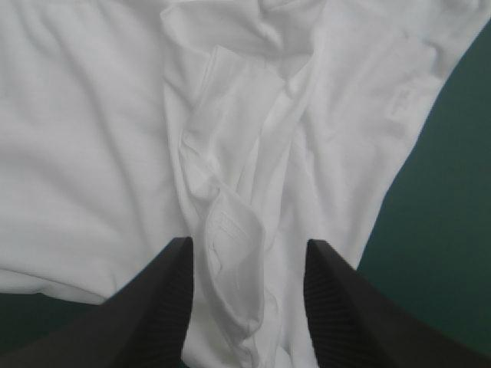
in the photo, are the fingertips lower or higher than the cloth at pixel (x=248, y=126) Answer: lower
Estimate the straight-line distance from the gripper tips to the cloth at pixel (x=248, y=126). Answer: approx. 5 inches
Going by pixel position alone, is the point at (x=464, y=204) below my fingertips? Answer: no
